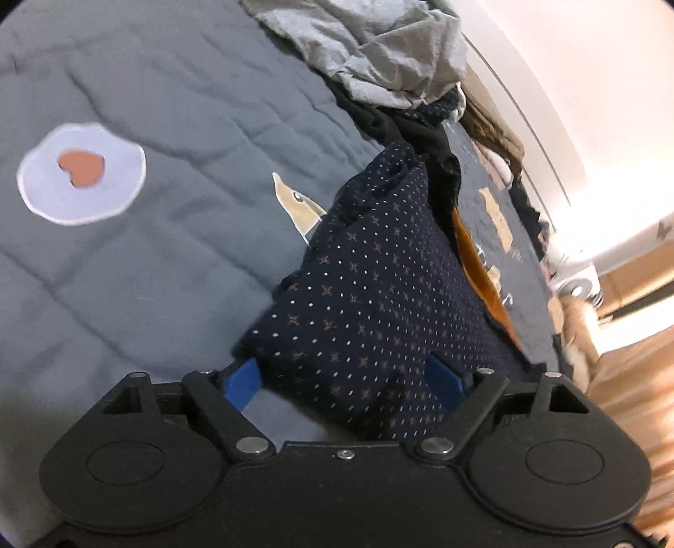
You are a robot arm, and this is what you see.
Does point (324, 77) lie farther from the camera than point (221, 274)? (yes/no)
yes
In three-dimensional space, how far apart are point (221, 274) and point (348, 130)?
approx. 239 mm
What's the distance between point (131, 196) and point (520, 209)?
approx. 1466 mm
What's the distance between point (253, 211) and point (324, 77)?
approx. 259 mm
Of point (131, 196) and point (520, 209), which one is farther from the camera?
point (520, 209)
